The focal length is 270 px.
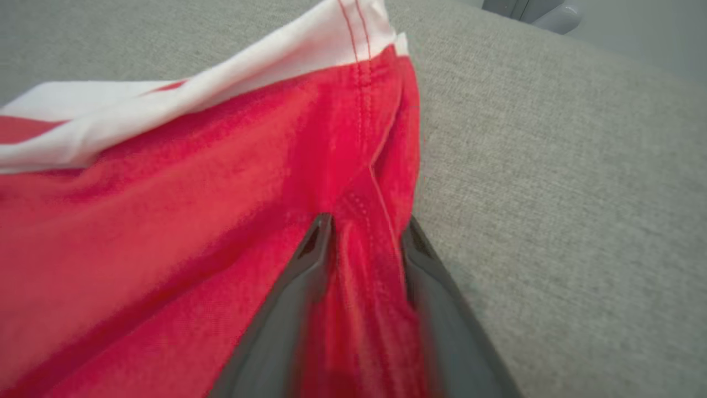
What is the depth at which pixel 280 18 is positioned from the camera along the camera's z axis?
0.518ft

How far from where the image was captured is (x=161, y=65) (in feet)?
0.485
